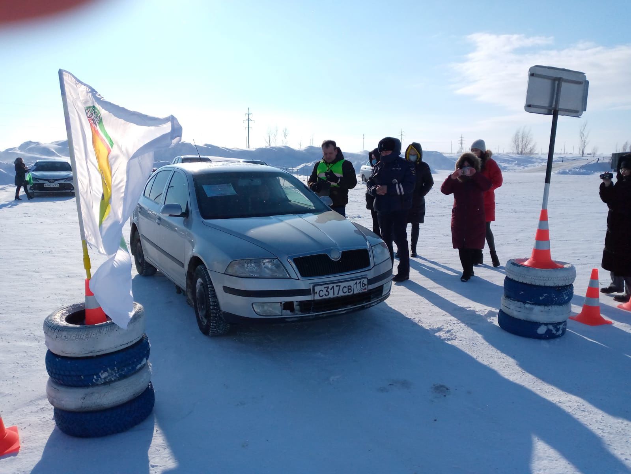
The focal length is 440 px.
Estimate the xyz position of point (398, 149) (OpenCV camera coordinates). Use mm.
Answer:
(1057, -1117, 5555)

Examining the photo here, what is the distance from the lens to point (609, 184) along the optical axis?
16.6 feet

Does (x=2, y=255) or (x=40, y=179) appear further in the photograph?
(x=40, y=179)

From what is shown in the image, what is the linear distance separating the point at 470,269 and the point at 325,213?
7.78 feet

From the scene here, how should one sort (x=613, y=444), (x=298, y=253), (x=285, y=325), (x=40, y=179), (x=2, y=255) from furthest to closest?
(x=40, y=179) > (x=2, y=255) > (x=285, y=325) > (x=298, y=253) > (x=613, y=444)

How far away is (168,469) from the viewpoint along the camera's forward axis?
2.35 meters

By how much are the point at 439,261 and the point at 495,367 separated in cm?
378

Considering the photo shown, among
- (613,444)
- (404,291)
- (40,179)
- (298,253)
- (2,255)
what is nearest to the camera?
(613,444)

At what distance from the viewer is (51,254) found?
758cm

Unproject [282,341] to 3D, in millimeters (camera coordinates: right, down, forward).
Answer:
(-301, 958, 3992)

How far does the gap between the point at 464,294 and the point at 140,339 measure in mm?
3939

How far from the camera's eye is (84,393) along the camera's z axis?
8.34 ft

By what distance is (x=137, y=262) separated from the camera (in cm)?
630

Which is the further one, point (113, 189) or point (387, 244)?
point (387, 244)

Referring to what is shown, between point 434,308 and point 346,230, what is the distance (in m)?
1.47

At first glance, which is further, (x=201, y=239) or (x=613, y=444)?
(x=201, y=239)

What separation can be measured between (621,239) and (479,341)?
7.79 feet

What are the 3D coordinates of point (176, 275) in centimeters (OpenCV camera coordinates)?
(-148, 41, 465)

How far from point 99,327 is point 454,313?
3.55 meters

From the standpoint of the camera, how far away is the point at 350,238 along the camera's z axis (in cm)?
412

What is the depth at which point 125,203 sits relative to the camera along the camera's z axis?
2648 millimetres

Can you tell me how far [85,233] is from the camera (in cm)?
272

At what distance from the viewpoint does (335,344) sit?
155 inches
